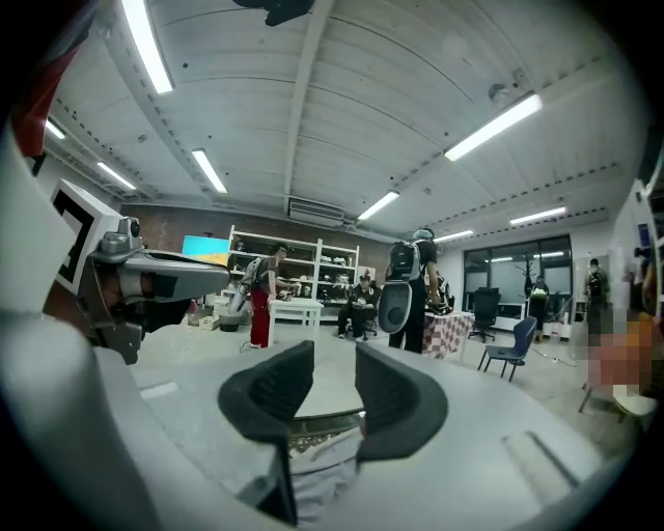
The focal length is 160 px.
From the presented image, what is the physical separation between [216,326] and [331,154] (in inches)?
134.76

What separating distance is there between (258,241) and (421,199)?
3.742m

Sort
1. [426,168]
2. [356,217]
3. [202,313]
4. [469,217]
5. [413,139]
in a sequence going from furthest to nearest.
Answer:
[356,217] > [469,217] > [202,313] > [426,168] > [413,139]

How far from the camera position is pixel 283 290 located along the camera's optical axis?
1.930 meters

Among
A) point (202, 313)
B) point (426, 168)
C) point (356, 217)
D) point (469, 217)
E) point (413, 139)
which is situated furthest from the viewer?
point (356, 217)

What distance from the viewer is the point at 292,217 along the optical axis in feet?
12.903

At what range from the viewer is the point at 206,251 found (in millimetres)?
3006

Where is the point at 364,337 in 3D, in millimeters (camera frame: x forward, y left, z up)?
(2856, -611, -1418)

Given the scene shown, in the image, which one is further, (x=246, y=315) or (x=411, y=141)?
(x=246, y=315)

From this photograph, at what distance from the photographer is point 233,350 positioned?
5.604 ft

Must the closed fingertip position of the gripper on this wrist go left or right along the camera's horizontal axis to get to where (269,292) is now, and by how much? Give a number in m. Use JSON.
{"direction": "left", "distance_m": 0.789}

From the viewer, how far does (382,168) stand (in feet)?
7.416

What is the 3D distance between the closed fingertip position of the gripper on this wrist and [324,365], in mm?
2080

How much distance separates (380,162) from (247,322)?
370.6 cm

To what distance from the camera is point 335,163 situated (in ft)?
7.517

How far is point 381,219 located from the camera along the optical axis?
163.50 inches

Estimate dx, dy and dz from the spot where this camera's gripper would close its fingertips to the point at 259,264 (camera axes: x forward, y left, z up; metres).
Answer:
(1.816, 0.948, 0.053)

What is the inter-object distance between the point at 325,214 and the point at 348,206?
64.9 centimetres

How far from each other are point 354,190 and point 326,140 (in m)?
1.325

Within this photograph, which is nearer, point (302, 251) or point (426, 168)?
point (426, 168)

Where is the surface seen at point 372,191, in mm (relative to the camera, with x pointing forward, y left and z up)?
(2964, -808, 1504)

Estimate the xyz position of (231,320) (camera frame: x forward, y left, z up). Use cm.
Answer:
(231.3, 173.1, -95.8)

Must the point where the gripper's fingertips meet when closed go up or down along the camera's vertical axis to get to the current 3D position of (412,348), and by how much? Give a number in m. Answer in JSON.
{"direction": "down", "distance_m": 0.780}

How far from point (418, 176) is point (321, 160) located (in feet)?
5.267

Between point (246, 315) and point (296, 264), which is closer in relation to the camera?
point (246, 315)

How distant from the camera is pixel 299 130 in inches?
65.28

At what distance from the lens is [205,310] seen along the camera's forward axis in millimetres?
2530
